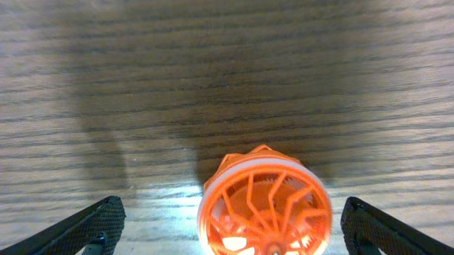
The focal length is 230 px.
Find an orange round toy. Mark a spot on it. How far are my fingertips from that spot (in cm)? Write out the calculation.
Where the fingertips would meet: at (226, 209), depth ≈ 9.5 cm
Orange round toy: at (265, 214), depth ≈ 8.1 cm
Forward = object depth - fingertip depth = 8.1 - 9.5 = -1.4 cm
Right of the fingertips ≈ 1.4 cm
Down from the fingertips ≈ -0.3 cm
Straight-line distance = sqrt(forward^2 + right^2 + down^2) = sqrt((-1.4)^2 + 1.4^2 + (-0.3)^2) = 2.0 cm
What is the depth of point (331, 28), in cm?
9.5
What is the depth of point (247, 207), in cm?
8.2
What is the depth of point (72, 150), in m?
0.10
